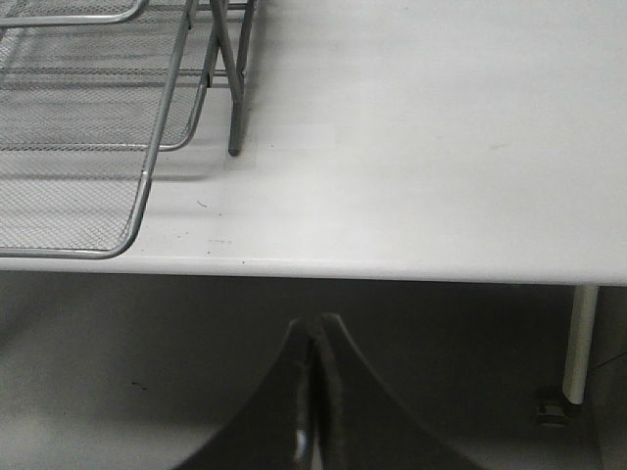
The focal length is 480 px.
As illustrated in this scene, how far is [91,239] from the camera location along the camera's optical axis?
0.428m

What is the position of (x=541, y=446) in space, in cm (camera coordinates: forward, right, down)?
(91.5, 43.4, 42.0)

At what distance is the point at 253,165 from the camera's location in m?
0.452

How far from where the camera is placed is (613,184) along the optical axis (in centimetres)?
41.4

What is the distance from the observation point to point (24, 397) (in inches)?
42.24

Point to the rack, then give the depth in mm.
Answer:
(89, 128), 483 mm

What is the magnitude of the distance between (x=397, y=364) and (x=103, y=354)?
0.651 m

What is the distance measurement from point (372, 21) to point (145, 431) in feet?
2.993

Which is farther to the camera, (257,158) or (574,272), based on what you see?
(257,158)

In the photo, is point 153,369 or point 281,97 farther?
point 153,369

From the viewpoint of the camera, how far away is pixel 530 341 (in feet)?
3.277

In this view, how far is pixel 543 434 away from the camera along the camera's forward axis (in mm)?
924

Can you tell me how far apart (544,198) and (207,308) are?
859mm

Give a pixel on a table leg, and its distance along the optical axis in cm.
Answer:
(580, 343), 87.3 cm

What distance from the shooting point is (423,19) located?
52.9 centimetres

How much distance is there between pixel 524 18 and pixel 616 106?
0.139 meters

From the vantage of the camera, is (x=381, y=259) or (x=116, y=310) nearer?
(x=381, y=259)

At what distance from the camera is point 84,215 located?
0.440 metres

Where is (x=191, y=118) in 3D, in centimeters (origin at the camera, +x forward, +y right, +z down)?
(40.8, -10.0, -8.8)
